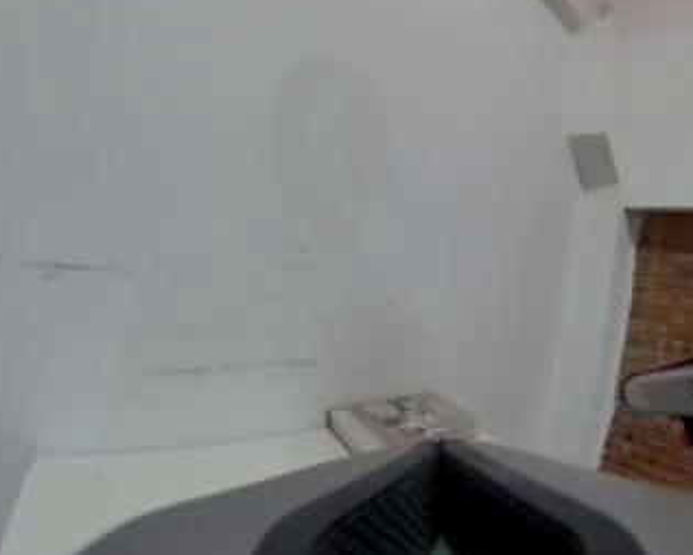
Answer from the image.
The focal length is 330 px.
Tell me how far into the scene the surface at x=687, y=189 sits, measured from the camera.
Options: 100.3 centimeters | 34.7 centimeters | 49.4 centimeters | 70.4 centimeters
70.4 centimeters
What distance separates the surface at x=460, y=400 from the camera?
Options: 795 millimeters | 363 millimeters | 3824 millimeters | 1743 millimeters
795 millimeters
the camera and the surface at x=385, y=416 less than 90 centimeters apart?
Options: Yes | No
Yes
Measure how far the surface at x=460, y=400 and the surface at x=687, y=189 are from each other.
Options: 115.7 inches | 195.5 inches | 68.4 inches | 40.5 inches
40.5 inches
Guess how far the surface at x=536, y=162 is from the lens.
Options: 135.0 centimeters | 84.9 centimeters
84.9 centimeters
